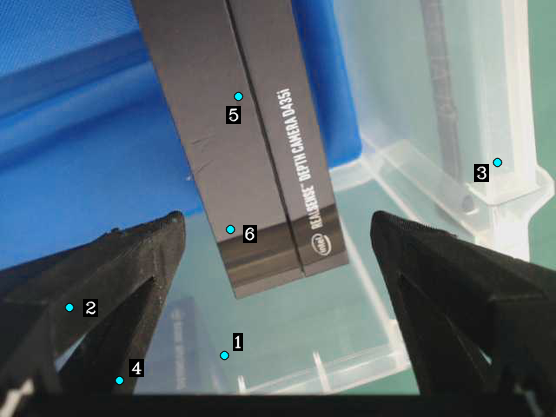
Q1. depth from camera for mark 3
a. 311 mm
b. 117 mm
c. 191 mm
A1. c

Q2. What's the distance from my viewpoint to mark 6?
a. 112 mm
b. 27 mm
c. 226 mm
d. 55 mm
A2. c

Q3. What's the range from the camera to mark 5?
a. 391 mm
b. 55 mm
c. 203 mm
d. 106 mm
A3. c

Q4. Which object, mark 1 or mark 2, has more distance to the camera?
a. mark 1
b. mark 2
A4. a

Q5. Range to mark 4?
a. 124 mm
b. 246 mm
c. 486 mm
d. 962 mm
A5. a

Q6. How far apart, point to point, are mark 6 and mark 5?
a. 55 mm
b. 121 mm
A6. a

